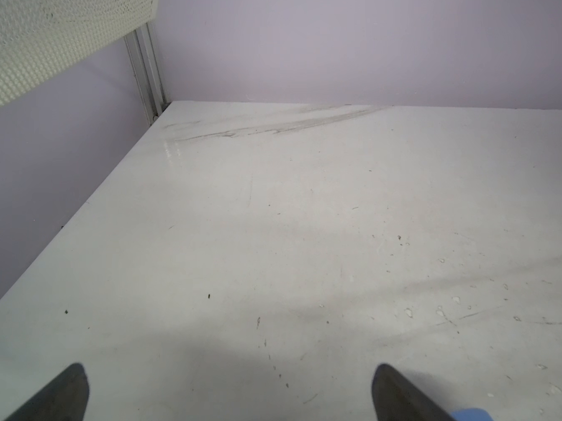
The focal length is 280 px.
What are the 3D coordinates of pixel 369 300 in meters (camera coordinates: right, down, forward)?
(0.057, 0.057, 0.201)

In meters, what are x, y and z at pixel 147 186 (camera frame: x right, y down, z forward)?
(-0.143, -0.024, 0.283)

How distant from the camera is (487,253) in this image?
0.765ft

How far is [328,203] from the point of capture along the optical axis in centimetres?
26.8

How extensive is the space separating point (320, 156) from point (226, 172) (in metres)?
0.10

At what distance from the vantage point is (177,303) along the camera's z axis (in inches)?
7.56

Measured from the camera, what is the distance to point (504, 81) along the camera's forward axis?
1.293 ft

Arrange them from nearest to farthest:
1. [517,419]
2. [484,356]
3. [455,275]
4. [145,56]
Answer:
[517,419]
[484,356]
[455,275]
[145,56]

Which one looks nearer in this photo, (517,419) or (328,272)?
(517,419)

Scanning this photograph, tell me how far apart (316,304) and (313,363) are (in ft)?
0.12

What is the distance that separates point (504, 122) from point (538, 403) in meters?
0.29

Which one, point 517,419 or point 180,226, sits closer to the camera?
point 517,419

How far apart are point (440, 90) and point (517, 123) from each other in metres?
0.09

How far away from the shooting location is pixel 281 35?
0.39 metres

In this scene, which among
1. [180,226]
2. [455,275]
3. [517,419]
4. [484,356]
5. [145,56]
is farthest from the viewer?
[145,56]

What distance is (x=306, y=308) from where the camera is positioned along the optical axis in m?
0.20

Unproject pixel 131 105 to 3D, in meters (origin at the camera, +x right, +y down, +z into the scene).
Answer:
(-0.227, -0.148, 0.398)

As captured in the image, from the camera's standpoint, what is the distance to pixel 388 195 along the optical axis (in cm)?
27.8

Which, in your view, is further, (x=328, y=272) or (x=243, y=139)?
(x=243, y=139)

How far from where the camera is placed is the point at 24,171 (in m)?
0.23

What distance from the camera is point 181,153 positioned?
327mm

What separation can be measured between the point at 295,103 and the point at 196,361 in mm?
363

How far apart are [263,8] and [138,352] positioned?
38.9cm
